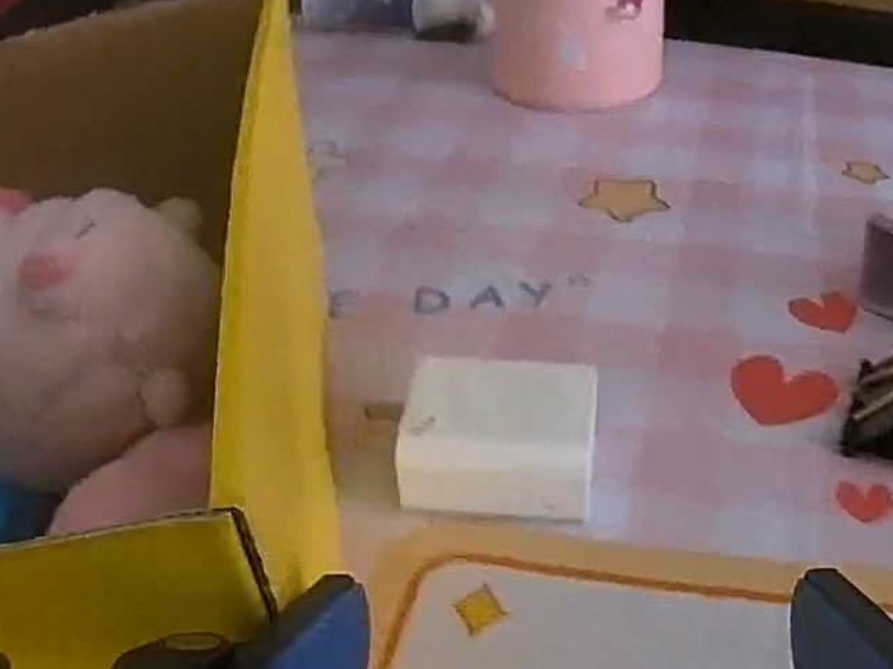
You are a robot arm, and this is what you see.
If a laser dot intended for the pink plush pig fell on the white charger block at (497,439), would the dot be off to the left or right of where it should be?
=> Right
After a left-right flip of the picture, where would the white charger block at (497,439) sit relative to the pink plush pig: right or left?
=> Left
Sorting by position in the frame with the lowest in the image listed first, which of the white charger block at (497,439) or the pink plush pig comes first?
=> The white charger block
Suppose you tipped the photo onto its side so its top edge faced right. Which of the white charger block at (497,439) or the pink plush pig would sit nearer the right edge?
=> The pink plush pig
